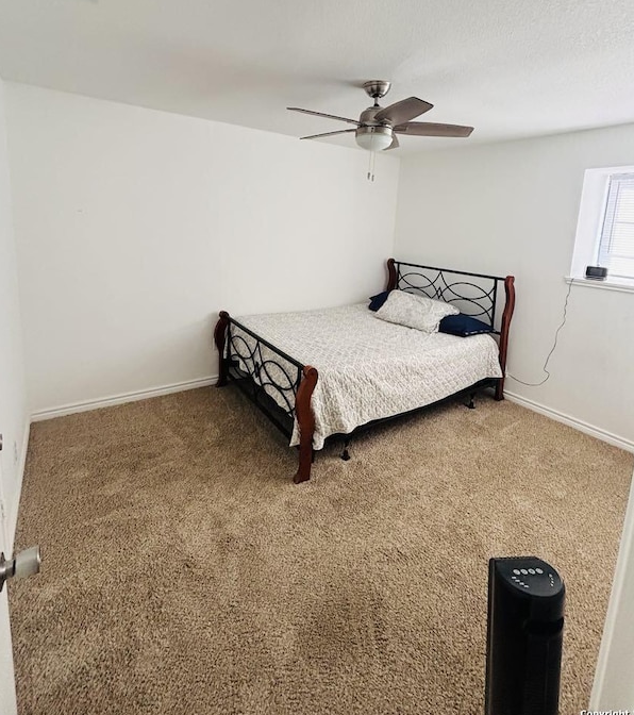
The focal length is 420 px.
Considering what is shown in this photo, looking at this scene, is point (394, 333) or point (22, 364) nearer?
point (22, 364)

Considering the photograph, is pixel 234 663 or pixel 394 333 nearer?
pixel 234 663

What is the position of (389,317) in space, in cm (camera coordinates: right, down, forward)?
(70, -39, 405)

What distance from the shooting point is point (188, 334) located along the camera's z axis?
150 inches

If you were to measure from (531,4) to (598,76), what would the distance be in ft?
2.92

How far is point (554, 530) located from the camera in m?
2.28

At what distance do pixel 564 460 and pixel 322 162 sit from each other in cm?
337

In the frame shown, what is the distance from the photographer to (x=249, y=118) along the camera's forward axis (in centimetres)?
331

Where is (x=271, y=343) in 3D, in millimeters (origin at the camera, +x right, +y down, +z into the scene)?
(-349, -112, 3240)

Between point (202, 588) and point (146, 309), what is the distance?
239 centimetres

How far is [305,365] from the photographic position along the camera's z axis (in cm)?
269

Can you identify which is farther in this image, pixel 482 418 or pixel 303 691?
pixel 482 418

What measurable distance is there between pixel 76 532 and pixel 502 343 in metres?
3.49

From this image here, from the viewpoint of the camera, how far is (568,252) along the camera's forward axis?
335cm

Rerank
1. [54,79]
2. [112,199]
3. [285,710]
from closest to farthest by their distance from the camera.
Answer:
[285,710], [54,79], [112,199]

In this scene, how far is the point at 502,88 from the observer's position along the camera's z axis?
2364 mm

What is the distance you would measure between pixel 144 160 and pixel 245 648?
10.8ft

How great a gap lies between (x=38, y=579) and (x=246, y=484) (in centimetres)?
109

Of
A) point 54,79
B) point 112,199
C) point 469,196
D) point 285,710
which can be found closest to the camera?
point 285,710

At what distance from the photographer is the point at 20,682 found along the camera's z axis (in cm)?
146

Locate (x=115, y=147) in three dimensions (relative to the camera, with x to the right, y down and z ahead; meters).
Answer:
(-1.51, -1.57, 3.11)

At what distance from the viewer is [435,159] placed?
4264mm

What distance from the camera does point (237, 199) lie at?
3.75 metres
